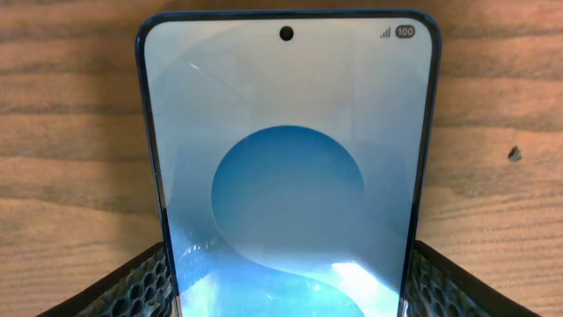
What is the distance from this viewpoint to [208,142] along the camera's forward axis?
79mm

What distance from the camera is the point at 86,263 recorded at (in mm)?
97

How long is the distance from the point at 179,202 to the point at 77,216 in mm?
37

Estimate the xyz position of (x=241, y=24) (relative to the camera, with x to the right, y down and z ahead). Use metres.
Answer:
(-0.010, -0.033, 0.069)

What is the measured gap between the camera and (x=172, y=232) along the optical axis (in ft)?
0.284

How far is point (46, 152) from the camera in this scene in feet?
0.280

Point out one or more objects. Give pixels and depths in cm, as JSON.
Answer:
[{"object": "phone", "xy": [286, 167], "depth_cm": 8.1}]

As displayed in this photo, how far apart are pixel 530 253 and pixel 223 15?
123mm

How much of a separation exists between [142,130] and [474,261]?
0.116 m

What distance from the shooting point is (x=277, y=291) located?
92 millimetres

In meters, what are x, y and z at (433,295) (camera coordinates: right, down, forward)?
(0.045, 0.041, 0.085)

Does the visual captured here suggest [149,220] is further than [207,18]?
Yes

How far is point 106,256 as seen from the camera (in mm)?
96

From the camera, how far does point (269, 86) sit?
0.243 feet

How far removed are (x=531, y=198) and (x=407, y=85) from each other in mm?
59

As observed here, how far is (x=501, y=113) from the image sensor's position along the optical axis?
0.082 meters

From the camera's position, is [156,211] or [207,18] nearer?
[207,18]
